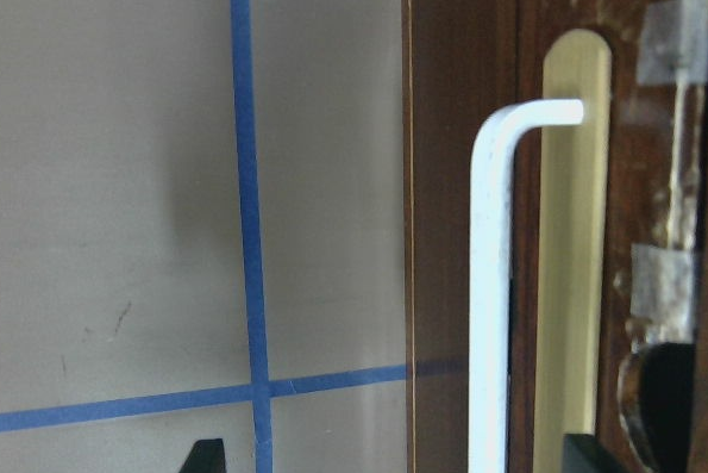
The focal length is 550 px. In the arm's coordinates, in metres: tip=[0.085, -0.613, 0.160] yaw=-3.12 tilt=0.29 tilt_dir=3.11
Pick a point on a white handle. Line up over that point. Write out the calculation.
White handle: pixel (501, 131)
Going straight down, the gripper lands at: (290, 316)
Offset right in the image: about 0.037 m
Offset up in the image: about 0.090 m
Image right, in the arm's axes = (cos(yaw), sin(yaw)) = (cos(-3.12), sin(-3.12)) = (-1.000, -0.022)
Image up, in the arm's axes = (-sin(yaw), cos(yaw)) = (0.022, -1.000)
Move = offset right * image right + offset up * image up = 0.037 * (-1.000, -0.022) + 0.090 * (0.022, -1.000) = (-0.035, -0.091) m
Target = tip + move = (0.085, -0.613) + (-0.035, -0.091) = (0.050, -0.704) m
Length of the move = sqrt((-0.035)^2 + (-0.091)^2) = 0.097 m
Lined up before moving (within 0.02 m)? 0.097 >= 0.02, so no
